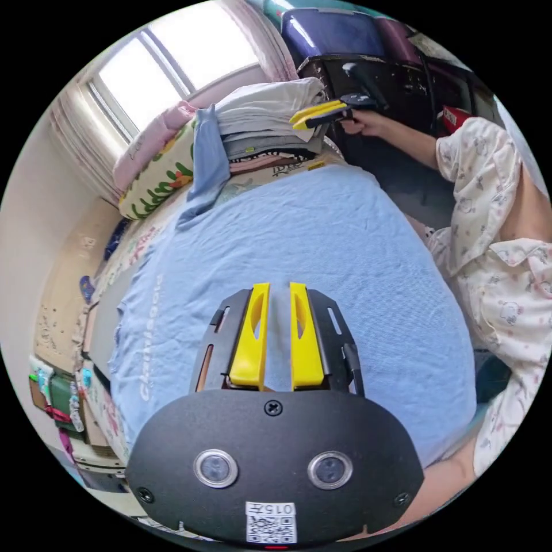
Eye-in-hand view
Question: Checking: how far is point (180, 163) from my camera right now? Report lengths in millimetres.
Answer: 1036

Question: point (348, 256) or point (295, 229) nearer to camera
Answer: point (348, 256)

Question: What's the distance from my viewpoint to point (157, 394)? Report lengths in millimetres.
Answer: 306

